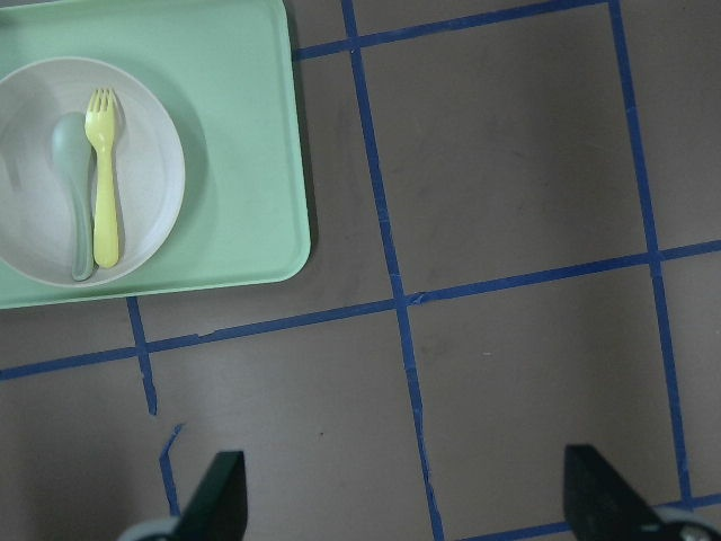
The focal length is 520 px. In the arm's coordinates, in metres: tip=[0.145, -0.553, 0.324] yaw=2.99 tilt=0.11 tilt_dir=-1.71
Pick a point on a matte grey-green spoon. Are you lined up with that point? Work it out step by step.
Matte grey-green spoon: pixel (71, 145)
Where the gripper would land: (380, 336)
Gap right in the picture ≈ -0.272 m
Gap up in the picture ≈ 0.180 m
Picture right, in the arm's axes = (cos(yaw), sin(yaw)) = (cos(2.99), sin(2.99)) = (-0.989, 0.151)
Picture up, in the arm's axes = (-sin(yaw), cos(yaw)) = (-0.151, -0.989)
Move = gap right * picture right + gap up * picture up = -0.272 * (-0.989, 0.151) + 0.180 * (-0.151, -0.989) = (0.242, -0.219) m
Goal = tip + move = (0.145, -0.553) + (0.242, -0.219) = (0.387, -0.772) m
Distance to move = sqrt(0.242^2 + (-0.219)^2) = 0.326 m
Lined up (within 0.02 m)? 0.326 >= 0.02, so no
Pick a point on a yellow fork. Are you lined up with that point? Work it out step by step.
Yellow fork: pixel (101, 107)
Where the gripper would land: (380, 336)
Gap right in the picture ≈ -0.241 m
Gap up in the picture ≈ 0.211 m
Picture right, in the arm's axes = (cos(yaw), sin(yaw)) = (cos(2.99), sin(2.99)) = (-0.989, 0.151)
Picture up, in the arm's axes = (-sin(yaw), cos(yaw)) = (-0.151, -0.989)
Move = gap right * picture right + gap up * picture up = -0.241 * (-0.989, 0.151) + 0.211 * (-0.151, -0.989) = (0.206, -0.245) m
Goal = tip + move = (0.145, -0.553) + (0.206, -0.245) = (0.351, -0.798) m
Distance to move = sqrt(0.206^2 + (-0.245)^2) = 0.320 m
Lined up (within 0.02 m)? 0.320 >= 0.02, so no
